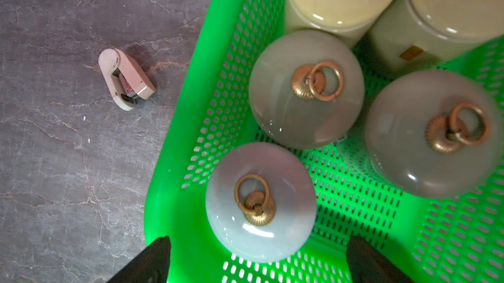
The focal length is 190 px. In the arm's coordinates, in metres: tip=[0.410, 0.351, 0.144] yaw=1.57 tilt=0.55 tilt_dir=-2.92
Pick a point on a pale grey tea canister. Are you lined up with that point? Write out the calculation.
Pale grey tea canister: pixel (260, 204)
Going straight down, the gripper lands at: (262, 225)
Error right in the image ~ -0.001 m
Error up in the image ~ 0.014 m
Image right, in the arm's axes = (cos(yaw), sin(yaw)) = (cos(1.57), sin(1.57)) = (0.001, 1.000)
Image up, in the arm's axes = (-sin(yaw), cos(yaw)) = (-1.000, 0.001)
Move = error right * image right + error up * image up = -0.001 * (0.001, 1.000) + 0.014 * (-1.000, 0.001) = (-0.014, -0.001) m
Goal = tip + move = (0.410, 0.351) + (-0.014, -0.001) = (0.396, 0.350) m
Distance to move = sqrt((-0.014)**2 + (-0.001)**2) = 0.014 m
Lined up (within 0.02 m)? 0.014 < 0.02, so yes
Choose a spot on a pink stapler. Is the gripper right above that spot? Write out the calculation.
Pink stapler: pixel (125, 79)
Going straight down, the gripper lands at: (262, 225)
Error right in the image ~ -0.177 m
Error up in the image ~ 0.129 m
Image right, in the arm's axes = (cos(yaw), sin(yaw)) = (cos(1.57), sin(1.57)) = (0.001, 1.000)
Image up, in the arm's axes = (-sin(yaw), cos(yaw)) = (-1.000, 0.001)
Move = error right * image right + error up * image up = -0.177 * (0.001, 1.000) + 0.129 * (-1.000, 0.001) = (-0.129, -0.177) m
Goal = tip + move = (0.410, 0.351) + (-0.129, -0.177) = (0.281, 0.174) m
Distance to move = sqrt((-0.129)**2 + (-0.177)**2) = 0.219 m
Lined up (within 0.02 m)? 0.219 >= 0.02, so no
